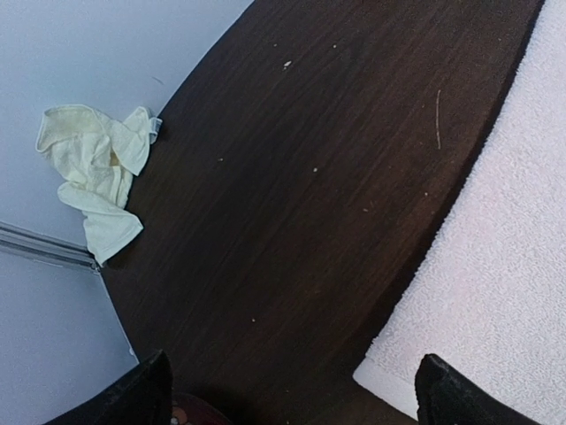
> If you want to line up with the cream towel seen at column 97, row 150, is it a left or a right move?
Left.
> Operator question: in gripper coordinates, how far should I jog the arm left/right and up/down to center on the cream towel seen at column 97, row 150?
Left: 25.7 centimetres and up: 3.6 centimetres.
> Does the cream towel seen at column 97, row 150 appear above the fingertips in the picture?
Yes.
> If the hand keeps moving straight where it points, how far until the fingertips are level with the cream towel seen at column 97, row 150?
About 27.1 centimetres.
